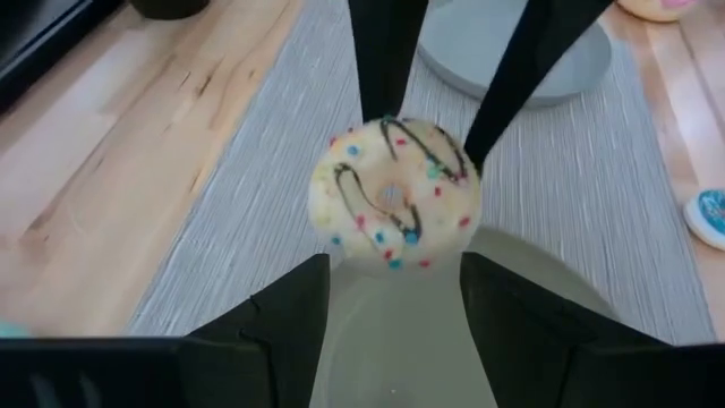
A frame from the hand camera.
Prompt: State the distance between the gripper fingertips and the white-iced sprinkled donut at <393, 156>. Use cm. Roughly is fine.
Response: I estimate 3 cm.

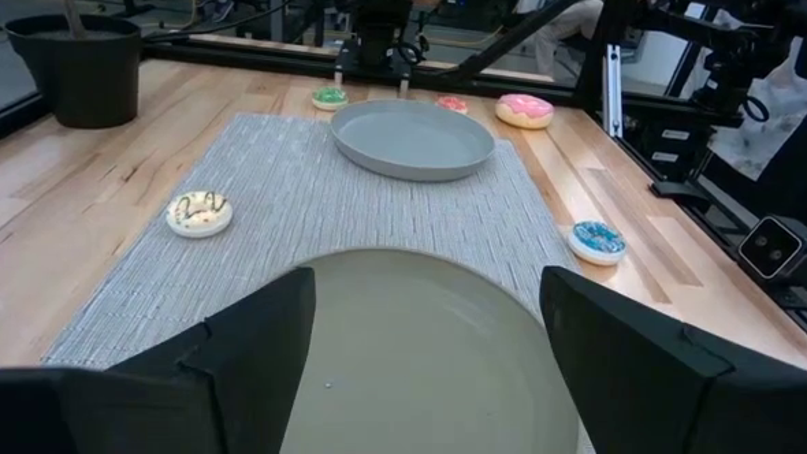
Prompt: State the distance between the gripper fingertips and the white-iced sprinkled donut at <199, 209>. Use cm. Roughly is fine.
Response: I estimate 29 cm.

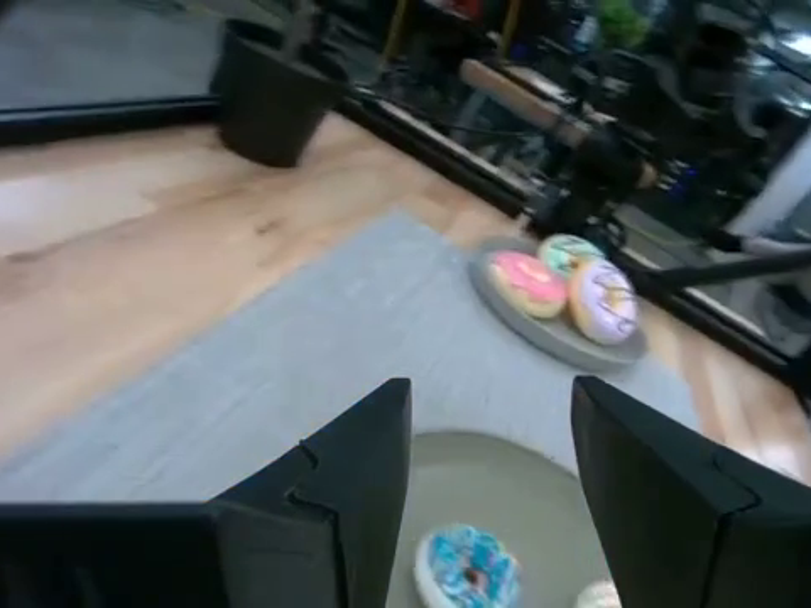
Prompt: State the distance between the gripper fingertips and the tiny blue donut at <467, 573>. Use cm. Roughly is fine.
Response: I estimate 16 cm.

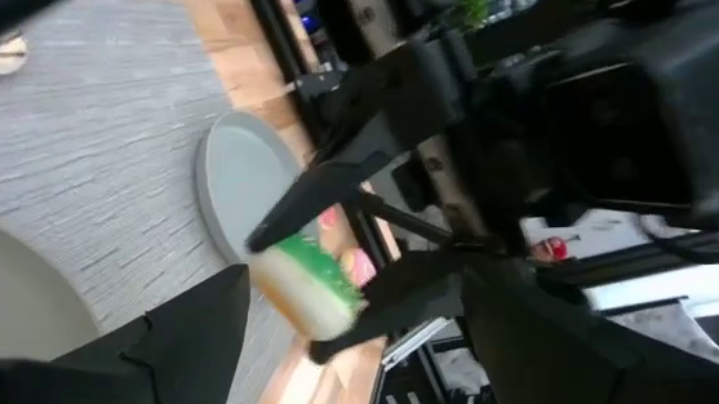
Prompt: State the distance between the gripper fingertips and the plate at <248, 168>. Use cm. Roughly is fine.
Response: I estimate 36 cm.

